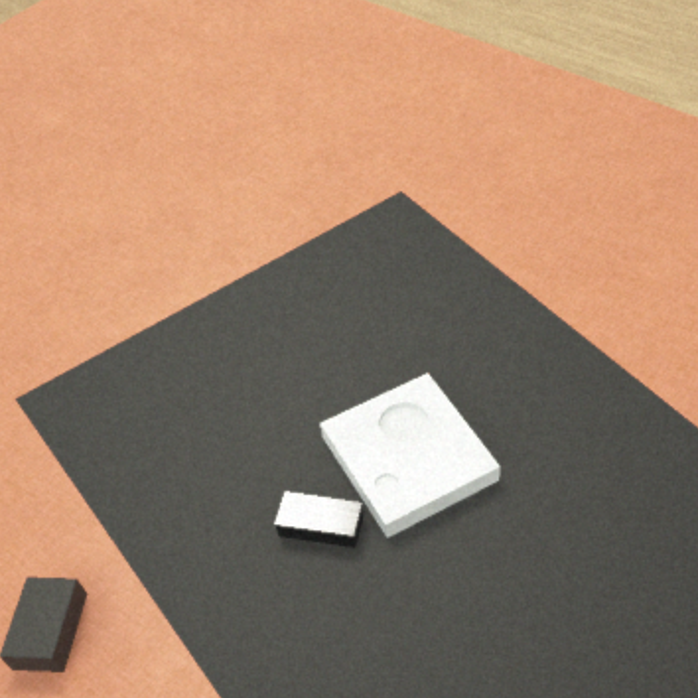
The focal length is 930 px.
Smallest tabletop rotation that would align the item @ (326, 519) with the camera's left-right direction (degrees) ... 13°
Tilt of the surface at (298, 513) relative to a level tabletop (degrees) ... 0°
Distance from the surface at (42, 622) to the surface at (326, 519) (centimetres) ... 20.8 cm
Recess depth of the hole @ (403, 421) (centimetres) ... 0.6 cm
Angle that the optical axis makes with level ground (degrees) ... 48°
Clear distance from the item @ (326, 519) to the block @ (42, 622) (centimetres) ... 14.4 cm
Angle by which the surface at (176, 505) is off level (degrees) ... 0°
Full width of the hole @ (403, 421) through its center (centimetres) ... 4.0 cm
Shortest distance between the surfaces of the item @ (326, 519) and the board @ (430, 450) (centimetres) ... 0.6 cm
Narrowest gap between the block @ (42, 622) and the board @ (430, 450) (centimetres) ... 21.2 cm
